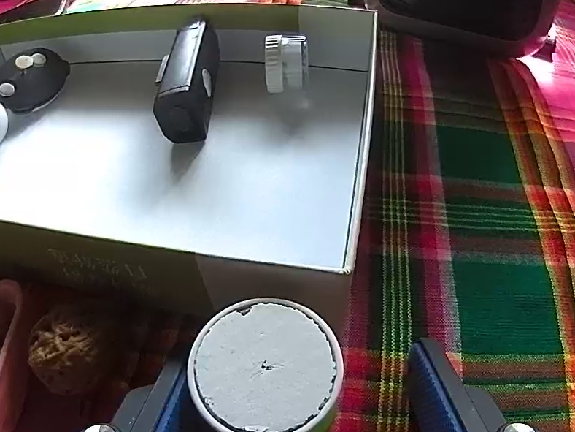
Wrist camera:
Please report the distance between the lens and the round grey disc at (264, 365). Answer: 3.7 in
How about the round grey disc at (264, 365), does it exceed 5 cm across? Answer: no
